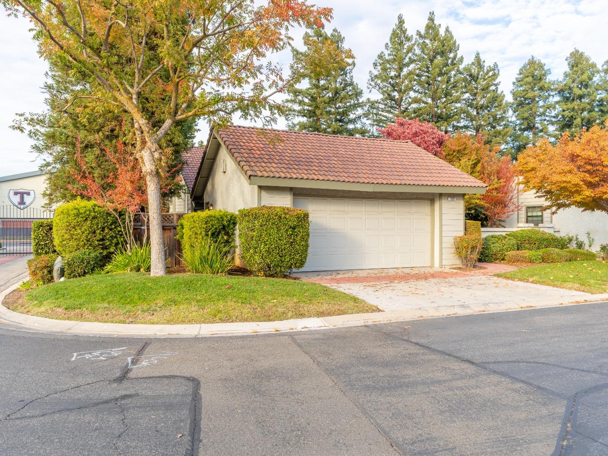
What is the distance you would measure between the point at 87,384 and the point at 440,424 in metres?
3.36

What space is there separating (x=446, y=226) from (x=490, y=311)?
21.7ft

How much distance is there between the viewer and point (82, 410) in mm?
3662

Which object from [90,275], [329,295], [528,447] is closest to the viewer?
[528,447]

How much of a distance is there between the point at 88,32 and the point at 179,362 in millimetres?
8923

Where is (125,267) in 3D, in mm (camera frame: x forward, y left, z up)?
(11242, 4680, -1035)

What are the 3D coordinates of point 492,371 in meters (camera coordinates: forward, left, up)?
(4.54, -2.04, -1.55)

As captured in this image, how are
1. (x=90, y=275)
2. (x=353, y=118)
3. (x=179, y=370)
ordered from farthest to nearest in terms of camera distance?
1. (x=353, y=118)
2. (x=90, y=275)
3. (x=179, y=370)

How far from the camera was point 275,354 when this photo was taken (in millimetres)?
5262

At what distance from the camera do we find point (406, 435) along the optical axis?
3.15 meters

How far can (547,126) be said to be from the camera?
3878 centimetres

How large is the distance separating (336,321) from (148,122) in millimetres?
7003

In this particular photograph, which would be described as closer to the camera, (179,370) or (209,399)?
(209,399)

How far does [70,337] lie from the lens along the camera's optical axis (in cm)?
624

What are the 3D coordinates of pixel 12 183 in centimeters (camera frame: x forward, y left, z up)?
(3247, 2196, 334)

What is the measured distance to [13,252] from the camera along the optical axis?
20.8 meters

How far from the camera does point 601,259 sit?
16.7 metres

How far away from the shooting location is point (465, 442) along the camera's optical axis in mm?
3034

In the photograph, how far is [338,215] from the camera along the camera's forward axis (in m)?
13.2

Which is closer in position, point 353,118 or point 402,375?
point 402,375

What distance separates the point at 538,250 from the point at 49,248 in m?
16.8

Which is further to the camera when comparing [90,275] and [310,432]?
[90,275]

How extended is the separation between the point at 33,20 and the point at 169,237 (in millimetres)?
6868
